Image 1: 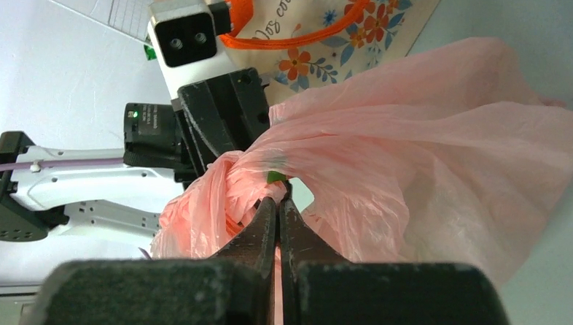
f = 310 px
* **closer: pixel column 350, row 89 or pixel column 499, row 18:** pixel column 350, row 89
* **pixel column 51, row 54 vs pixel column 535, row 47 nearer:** pixel column 535, row 47
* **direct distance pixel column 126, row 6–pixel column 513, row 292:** 69.6 cm
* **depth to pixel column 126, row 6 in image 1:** 56.1 cm
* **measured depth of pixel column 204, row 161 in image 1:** 23.8 cm
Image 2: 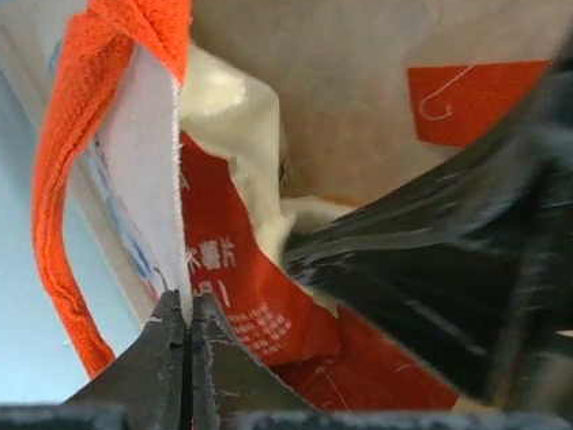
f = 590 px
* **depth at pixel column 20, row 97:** 32.5 cm
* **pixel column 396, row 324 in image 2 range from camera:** 19.1 cm
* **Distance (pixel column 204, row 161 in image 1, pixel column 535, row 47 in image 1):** 33.8 cm
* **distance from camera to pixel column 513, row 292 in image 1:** 28.4 cm
